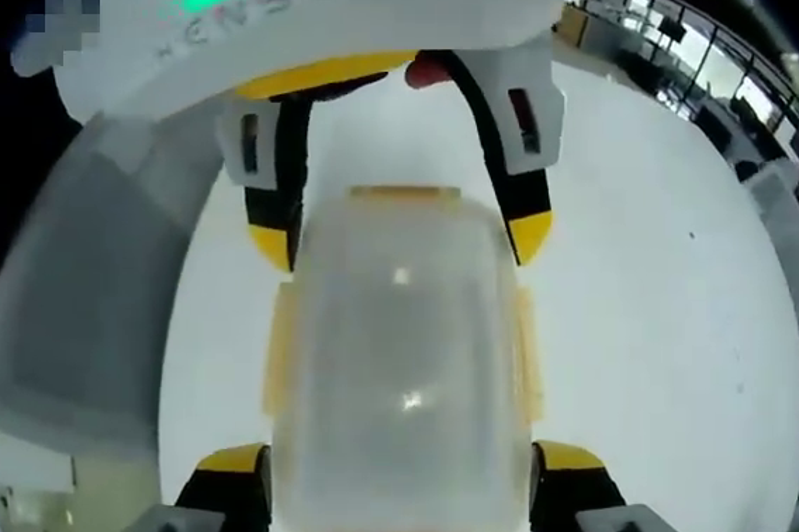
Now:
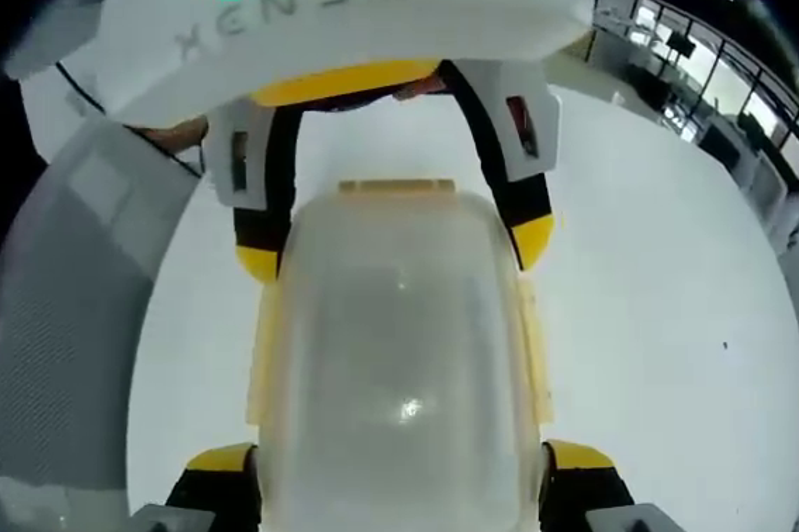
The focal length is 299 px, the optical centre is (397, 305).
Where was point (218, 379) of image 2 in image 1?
hidden
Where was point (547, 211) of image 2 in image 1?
on the gripper
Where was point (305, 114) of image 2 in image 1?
hidden
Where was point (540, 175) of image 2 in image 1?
on the gripper
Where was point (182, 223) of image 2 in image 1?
hidden
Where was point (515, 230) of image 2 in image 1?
on the gripper
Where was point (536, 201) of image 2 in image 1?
on the gripper
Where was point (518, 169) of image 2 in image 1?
on the gripper
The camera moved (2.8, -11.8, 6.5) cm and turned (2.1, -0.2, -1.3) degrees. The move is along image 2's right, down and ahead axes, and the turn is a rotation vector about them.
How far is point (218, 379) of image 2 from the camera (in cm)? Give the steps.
In image 1: hidden, so can't triangulate
Depth by eye ~ 17.8 cm
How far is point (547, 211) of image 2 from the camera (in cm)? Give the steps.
In image 1: it moves with the camera, so can't triangulate
Depth by eye ~ 10.0 cm
